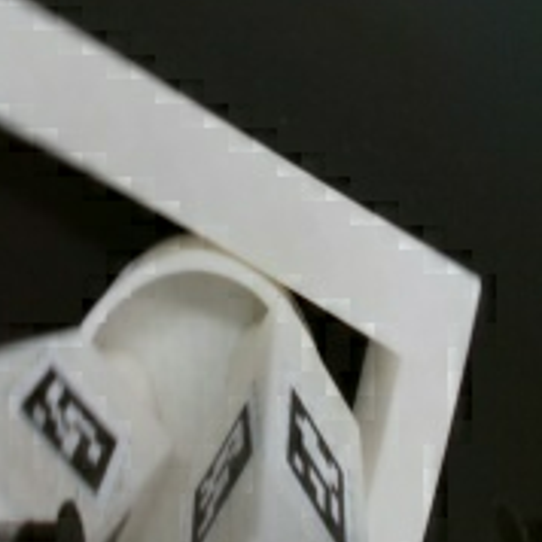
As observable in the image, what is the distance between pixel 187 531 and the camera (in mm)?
117

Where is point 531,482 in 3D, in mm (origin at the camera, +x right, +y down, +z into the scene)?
(104, 48, 194)

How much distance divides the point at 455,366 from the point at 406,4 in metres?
0.07

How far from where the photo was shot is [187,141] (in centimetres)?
14.2

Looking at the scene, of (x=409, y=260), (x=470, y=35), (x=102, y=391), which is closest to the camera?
(x=102, y=391)

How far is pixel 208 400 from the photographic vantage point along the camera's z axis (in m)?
0.17

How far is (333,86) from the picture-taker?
0.17 metres

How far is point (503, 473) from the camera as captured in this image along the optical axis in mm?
193

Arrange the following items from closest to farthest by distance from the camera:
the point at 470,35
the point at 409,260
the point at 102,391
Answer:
the point at 102,391, the point at 409,260, the point at 470,35

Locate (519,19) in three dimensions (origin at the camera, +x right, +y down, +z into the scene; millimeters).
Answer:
(89, -51, 177)

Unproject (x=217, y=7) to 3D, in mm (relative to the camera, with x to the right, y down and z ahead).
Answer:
(-18, -51, 167)

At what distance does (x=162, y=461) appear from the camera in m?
0.14

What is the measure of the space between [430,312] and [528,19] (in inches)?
2.96

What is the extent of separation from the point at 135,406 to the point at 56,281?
1.91 inches

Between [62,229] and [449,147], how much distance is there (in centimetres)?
14.0

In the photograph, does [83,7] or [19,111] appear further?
[83,7]

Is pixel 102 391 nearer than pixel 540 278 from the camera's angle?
Yes

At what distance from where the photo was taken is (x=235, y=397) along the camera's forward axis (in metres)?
0.14

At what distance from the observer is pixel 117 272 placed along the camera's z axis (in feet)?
0.56

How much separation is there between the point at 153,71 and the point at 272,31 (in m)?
0.04

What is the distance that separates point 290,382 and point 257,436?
0.070 ft

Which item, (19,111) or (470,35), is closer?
(19,111)

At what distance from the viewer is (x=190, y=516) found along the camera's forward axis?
0.12 m
